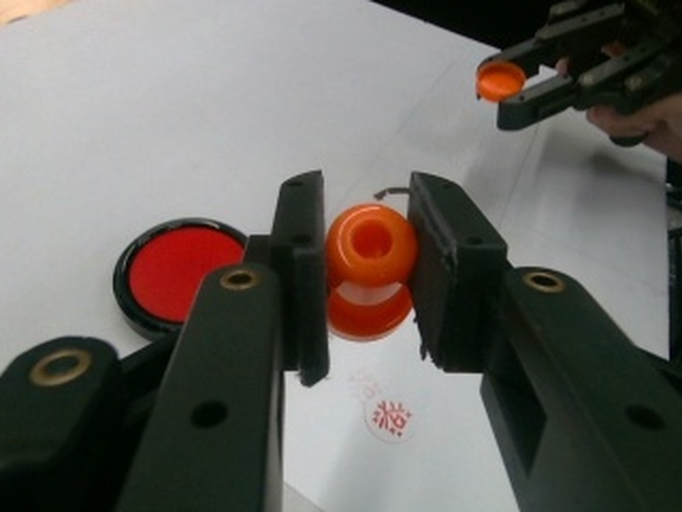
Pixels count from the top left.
From the camera's viewpoint, the farther of pixel (495, 58) and the orange stamp at (371, 267) is pixel (495, 58).
From the camera's viewpoint, the farther of pixel (94, 39) and pixel (476, 58) is pixel (476, 58).
From the camera's viewpoint, the farther of pixel (207, 318) and pixel (425, 201) is pixel (425, 201).
From the camera's viewpoint, the farther of pixel (90, 310) and pixel (529, 321) is pixel (90, 310).
The distance separating pixel (207, 318) and pixel (90, 310) is roughly seven inches.
